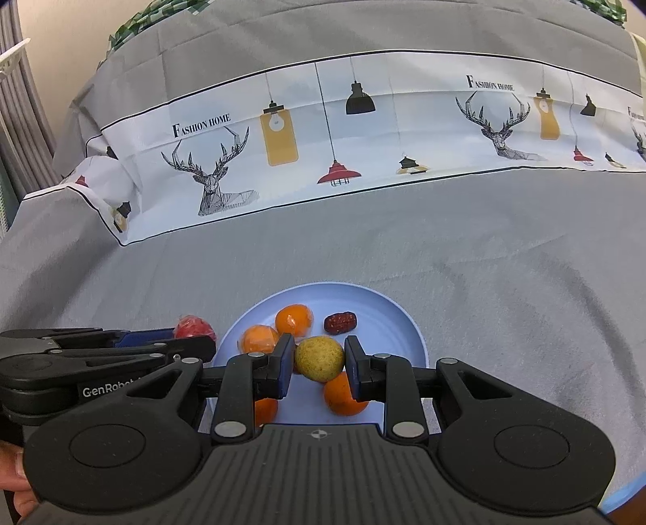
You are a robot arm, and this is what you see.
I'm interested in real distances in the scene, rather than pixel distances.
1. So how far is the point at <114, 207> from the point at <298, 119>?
About 41.8 cm.
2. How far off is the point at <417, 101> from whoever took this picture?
About 51.3 cm.
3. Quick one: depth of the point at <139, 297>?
About 40.3 cm.
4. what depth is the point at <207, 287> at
About 39.8 cm.
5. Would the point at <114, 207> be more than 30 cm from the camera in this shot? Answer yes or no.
Yes.
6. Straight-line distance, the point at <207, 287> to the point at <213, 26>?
About 53.3 cm.
